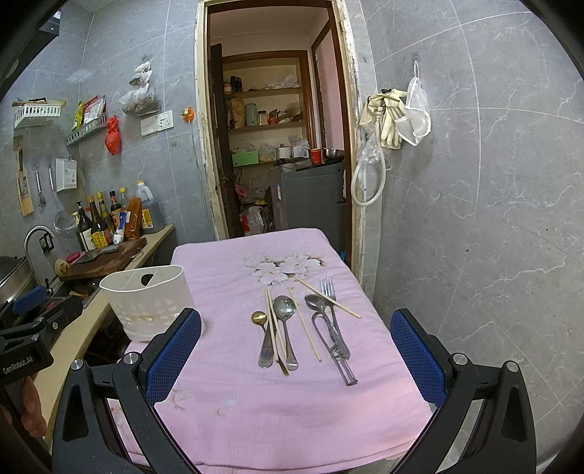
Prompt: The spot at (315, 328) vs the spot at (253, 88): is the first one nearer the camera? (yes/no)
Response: yes

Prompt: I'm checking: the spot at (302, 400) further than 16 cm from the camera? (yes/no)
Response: yes

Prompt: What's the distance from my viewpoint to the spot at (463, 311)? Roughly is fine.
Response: around 57 cm

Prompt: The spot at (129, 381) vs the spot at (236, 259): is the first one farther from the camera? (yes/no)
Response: no

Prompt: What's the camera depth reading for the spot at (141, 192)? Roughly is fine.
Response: around 82 cm

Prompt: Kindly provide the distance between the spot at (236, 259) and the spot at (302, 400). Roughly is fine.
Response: around 44 cm

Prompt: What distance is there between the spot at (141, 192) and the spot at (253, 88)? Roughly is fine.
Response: around 170 cm

